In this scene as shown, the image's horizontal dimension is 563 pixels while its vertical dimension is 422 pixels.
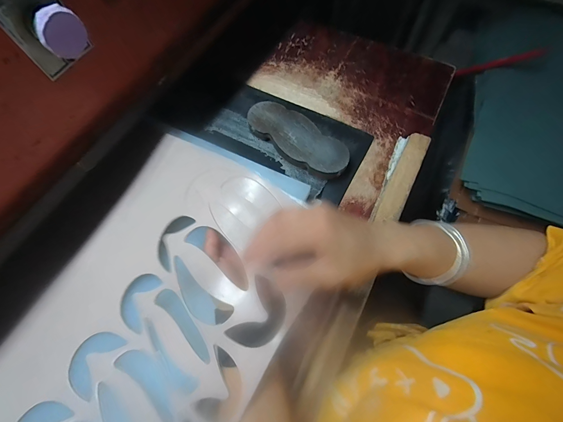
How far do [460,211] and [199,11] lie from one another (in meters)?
0.815

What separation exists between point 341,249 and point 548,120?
1.253m

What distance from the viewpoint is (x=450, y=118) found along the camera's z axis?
1.090 metres

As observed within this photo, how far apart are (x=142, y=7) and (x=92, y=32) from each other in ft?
0.239

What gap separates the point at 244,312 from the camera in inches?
10.01

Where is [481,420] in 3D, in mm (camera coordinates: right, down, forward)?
(122, 128, 162)

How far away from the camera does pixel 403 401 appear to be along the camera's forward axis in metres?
0.197

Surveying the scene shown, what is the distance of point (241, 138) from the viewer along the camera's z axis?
1.556ft

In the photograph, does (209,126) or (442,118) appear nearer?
(209,126)

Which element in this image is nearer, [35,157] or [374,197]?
[35,157]

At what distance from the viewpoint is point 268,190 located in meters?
0.325

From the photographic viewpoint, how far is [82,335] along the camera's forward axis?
31.4 centimetres

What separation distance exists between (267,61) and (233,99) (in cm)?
12.9

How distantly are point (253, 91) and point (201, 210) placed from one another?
1.071 ft

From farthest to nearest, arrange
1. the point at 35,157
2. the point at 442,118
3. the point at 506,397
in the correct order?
the point at 442,118
the point at 35,157
the point at 506,397

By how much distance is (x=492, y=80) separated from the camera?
97.9 centimetres

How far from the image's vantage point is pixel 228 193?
0.323m

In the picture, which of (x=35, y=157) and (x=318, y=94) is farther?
(x=318, y=94)

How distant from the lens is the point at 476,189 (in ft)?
2.341

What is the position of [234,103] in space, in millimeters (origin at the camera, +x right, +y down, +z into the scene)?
(-92, -210, 517)

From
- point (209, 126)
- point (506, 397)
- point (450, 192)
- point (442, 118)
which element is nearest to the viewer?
point (506, 397)

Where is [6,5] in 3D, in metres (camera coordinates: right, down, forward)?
(-0.233, -0.175, 0.225)

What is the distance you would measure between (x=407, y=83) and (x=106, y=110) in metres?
0.533
